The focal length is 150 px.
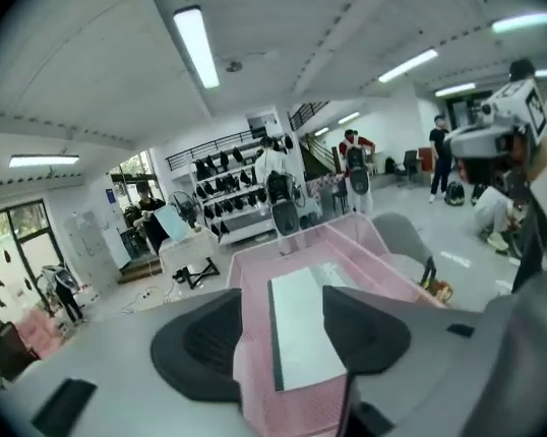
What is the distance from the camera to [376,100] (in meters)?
3.572

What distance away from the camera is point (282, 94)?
2823mm

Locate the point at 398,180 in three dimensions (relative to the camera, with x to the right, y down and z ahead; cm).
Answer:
(383.5, -118.3, 382.2)

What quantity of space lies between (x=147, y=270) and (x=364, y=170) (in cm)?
462.4

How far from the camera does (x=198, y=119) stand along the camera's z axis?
2.761m

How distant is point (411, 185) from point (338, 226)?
15.965ft

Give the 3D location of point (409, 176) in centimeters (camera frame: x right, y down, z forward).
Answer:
(377.7, -118.4, 329.9)

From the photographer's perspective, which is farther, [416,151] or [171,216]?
[416,151]

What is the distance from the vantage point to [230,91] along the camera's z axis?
2285 millimetres

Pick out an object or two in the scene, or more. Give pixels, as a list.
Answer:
- notebook (304, 330)
- pink organizer (255, 373)

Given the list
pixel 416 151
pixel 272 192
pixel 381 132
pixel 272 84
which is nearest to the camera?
pixel 272 192

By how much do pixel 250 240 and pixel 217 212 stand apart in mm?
921

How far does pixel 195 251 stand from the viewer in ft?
6.324

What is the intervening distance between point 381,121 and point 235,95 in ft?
14.979

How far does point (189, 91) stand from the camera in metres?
1.843

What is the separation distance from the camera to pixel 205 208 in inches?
106.34

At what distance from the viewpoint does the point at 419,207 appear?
2211 millimetres

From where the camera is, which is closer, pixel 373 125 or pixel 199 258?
pixel 199 258
